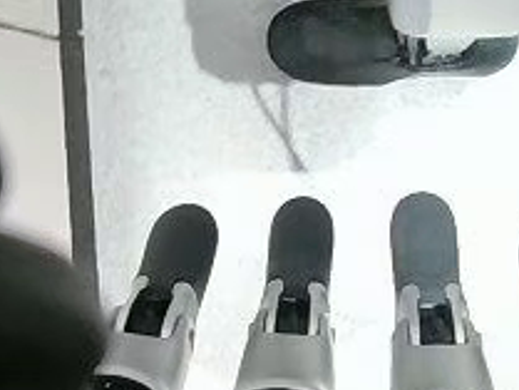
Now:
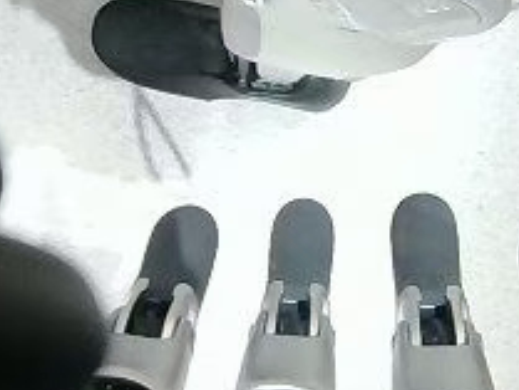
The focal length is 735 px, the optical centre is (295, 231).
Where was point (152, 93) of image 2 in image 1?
[329, 88]
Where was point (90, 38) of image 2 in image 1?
[266, 50]
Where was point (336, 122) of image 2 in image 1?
[501, 85]
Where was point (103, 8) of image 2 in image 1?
[274, 20]
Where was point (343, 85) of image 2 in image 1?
[512, 42]
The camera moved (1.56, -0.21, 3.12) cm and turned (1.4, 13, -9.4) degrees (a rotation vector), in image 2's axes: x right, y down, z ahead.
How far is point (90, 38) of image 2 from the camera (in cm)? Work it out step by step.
Match in image 1: (266, 50)
Lens distortion: small
Corrected for the turn = (266, 50) rotated by (-1.4, -13, 9.4) degrees = (126, 47)
Parallax in x = 126 - 90 = 36 px
Pixels from centre = 126 - 295 = -169 px
Depth = (focal length * move right - pixels from centre * move ahead) / parallax = (735 * 1.56 - (-169) * 3.12) / 36 = (1146.6 - (-527.28)) / 36 = 1673.88 / 36 = 46.5 cm
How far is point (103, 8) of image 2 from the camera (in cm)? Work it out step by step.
Match in image 1: (274, 20)
Lens distortion: small
Corrected for the turn = (274, 20) rotated by (-1.4, -13, 9.4) degrees = (139, 19)
Parallax in x = 139 - 103 = 36 px
Pixels from centre = 139 - 295 = -156 px
Depth = (focal length * move right - pixels from centre * move ahead) / parallax = (735 * 1.56 - (-156) * 3.12) / 36 = (1146.6 - (-486.72)) / 36 = 1633.32 / 36 = 45.4 cm
